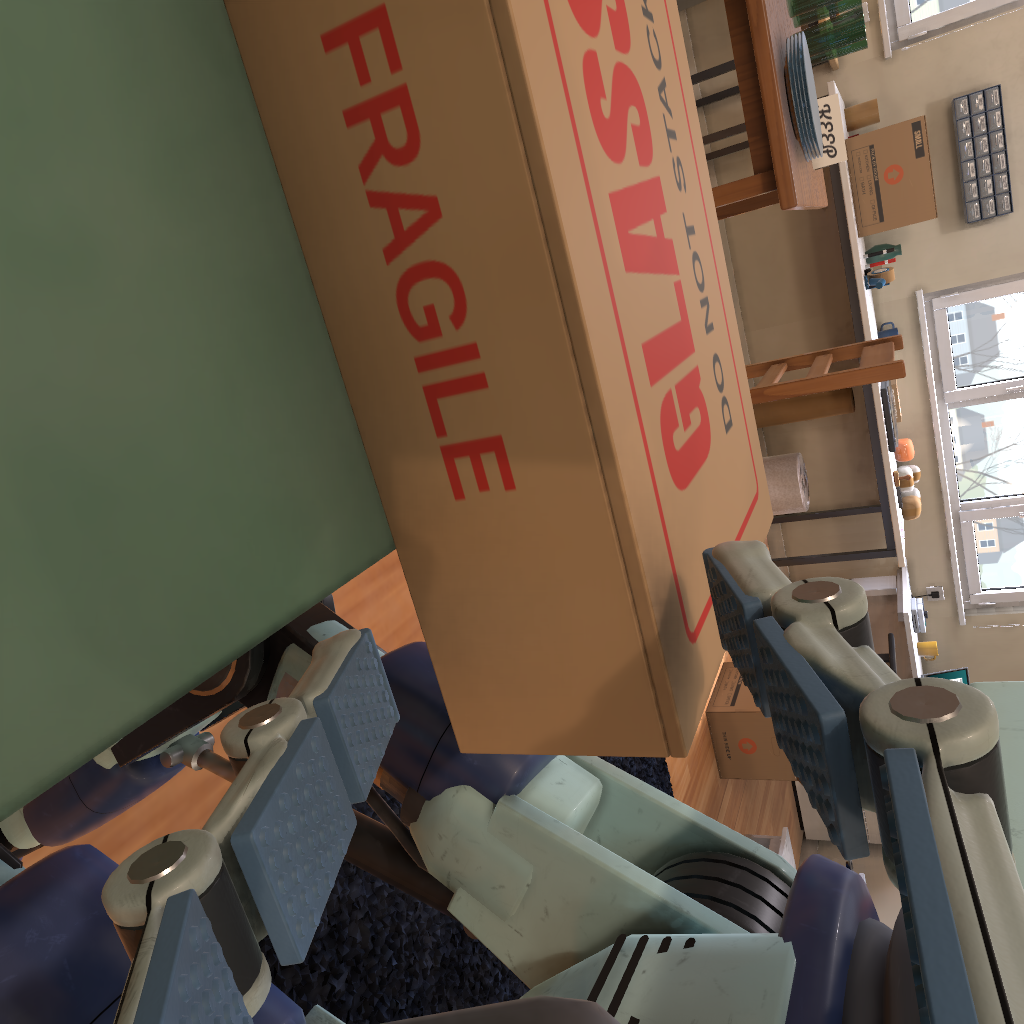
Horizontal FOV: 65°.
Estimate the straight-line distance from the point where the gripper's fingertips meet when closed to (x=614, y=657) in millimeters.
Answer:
19

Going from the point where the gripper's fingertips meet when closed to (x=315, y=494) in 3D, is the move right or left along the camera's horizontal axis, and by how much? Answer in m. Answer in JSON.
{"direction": "left", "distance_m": 0.049}

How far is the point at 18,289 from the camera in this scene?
119mm

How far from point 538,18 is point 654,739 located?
15.1cm

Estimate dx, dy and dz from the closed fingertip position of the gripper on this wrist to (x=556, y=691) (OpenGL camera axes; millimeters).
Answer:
(3, -8, -20)

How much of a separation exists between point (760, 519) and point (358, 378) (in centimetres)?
16.8

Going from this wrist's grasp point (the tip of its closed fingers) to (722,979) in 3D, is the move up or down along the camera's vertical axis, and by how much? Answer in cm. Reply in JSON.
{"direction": "down", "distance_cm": 15.6}

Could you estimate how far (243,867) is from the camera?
0.391 ft

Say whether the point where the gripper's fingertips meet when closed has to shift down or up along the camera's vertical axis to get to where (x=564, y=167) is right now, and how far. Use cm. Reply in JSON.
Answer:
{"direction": "up", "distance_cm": 10.1}

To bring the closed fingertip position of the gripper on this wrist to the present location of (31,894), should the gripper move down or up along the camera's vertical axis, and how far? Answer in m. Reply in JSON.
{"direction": "down", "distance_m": 0.108}

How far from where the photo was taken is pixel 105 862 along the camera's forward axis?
1.062 ft

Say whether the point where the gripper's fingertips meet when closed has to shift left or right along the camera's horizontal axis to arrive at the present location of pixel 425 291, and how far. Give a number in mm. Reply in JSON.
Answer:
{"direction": "left", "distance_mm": 25}

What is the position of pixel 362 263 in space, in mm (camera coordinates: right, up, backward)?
(-32, 53, -172)

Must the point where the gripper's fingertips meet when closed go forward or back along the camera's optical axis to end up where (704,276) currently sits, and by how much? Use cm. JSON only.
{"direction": "forward", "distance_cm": 8.8}

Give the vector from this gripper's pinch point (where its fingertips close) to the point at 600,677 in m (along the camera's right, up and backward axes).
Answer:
(0.013, -0.004, -0.014)

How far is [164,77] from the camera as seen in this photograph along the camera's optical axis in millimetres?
149

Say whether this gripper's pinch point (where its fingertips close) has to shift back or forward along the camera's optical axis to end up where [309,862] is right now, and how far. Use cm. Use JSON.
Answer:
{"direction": "back", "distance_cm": 3.7}

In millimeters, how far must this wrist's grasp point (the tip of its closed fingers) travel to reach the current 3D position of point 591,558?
26

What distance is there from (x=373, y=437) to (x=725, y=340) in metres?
0.142

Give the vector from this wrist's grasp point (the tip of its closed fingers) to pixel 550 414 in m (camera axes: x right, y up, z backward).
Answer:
(0.001, 0.054, 0.003)
